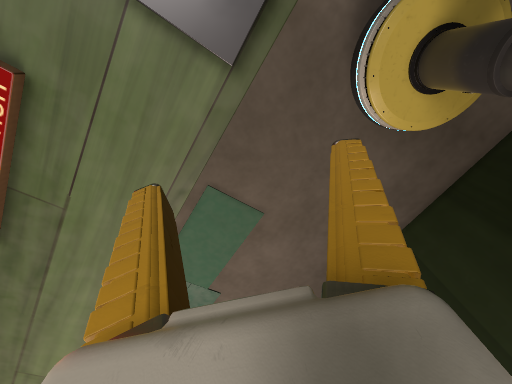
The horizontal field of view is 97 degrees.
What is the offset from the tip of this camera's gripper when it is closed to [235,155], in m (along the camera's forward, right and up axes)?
(0.947, -0.094, 0.169)

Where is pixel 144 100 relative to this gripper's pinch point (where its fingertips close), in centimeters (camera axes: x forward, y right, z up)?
(13.3, -14.2, 11.2)

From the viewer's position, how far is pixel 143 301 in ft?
0.233

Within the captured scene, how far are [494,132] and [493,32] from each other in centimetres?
90.4

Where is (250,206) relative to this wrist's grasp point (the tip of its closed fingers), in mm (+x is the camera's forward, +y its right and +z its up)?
(1081, -24, -89)

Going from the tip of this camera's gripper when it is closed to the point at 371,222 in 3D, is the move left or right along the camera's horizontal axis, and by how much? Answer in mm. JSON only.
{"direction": "right", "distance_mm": 46}

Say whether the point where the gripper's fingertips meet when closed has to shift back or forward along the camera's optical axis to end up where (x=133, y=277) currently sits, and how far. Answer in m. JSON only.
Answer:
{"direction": "back", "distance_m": 0.087}

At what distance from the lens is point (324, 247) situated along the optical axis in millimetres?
1431

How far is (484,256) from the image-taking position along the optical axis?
1002 mm

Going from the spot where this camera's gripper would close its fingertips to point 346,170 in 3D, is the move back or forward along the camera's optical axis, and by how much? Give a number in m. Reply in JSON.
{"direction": "back", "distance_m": 0.054}

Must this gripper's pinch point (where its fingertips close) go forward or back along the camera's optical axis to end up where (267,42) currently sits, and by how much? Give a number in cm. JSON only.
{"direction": "forward", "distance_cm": 11.0}

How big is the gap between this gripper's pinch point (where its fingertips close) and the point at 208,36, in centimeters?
19.5

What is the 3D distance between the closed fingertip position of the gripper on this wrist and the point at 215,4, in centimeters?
21.0

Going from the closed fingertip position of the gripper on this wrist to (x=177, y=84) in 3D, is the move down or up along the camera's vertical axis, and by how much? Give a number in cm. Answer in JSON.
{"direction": "up", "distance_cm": 13.0}

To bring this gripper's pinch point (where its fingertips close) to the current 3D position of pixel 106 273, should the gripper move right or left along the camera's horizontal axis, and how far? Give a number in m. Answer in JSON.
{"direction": "left", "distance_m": 0.050}

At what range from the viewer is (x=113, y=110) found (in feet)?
1.001

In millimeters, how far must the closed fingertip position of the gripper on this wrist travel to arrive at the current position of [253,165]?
984

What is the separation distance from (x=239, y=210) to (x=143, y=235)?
1153 millimetres

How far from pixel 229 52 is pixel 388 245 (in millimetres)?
276

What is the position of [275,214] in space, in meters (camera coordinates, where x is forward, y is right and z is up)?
(1.292, 0.111, -0.128)
